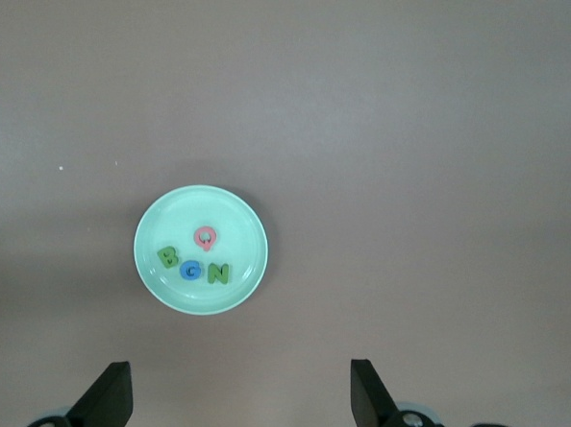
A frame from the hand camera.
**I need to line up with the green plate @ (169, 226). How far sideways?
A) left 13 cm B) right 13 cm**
A) left 13 cm

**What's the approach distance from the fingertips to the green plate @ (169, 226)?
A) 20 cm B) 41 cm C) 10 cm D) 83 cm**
B) 41 cm

